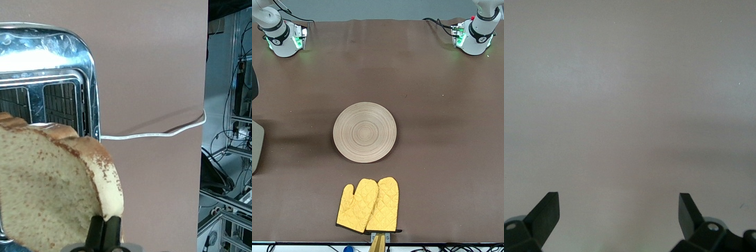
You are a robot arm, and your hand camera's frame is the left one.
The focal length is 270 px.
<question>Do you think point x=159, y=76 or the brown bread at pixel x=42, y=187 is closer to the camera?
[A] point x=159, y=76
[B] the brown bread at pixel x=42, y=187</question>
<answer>[B]</answer>
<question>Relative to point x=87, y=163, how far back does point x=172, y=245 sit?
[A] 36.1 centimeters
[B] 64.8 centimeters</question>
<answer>[B]</answer>
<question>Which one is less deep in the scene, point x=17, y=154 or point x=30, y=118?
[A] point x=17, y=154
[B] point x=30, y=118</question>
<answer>[A]</answer>
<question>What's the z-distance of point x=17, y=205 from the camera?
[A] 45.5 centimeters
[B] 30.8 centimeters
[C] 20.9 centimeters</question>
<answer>[C]</answer>
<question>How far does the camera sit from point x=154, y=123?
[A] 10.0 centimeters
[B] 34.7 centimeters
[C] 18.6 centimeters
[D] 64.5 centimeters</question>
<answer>[D]</answer>
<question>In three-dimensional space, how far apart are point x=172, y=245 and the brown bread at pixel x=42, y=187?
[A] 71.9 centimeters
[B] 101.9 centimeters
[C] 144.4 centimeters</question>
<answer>[A]</answer>
